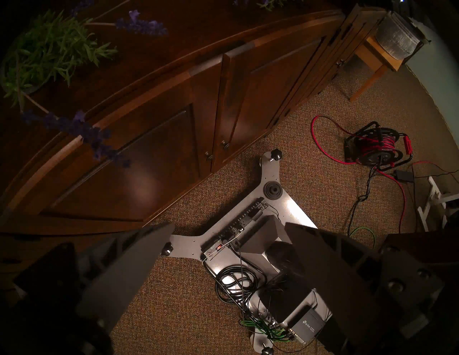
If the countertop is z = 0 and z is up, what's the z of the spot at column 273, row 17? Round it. 0 centimetres
